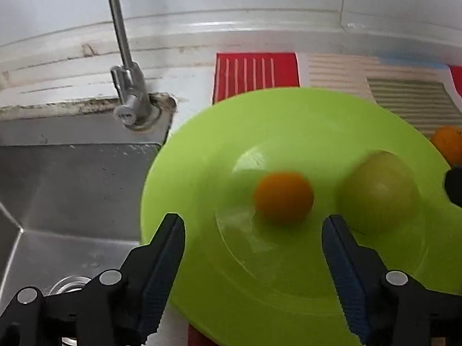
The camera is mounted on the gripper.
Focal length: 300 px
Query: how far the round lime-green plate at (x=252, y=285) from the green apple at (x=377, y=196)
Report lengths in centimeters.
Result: It comes to 8.8 centimeters.
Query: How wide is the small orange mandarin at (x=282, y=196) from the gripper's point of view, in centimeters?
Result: It measures about 3.7 centimeters.
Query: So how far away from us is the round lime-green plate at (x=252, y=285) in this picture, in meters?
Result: Maybe 0.151 meters.
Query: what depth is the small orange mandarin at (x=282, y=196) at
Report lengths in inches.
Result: The depth is 6.8 inches.
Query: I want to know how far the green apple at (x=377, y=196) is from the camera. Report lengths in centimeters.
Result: Close to 16.5 centimeters.
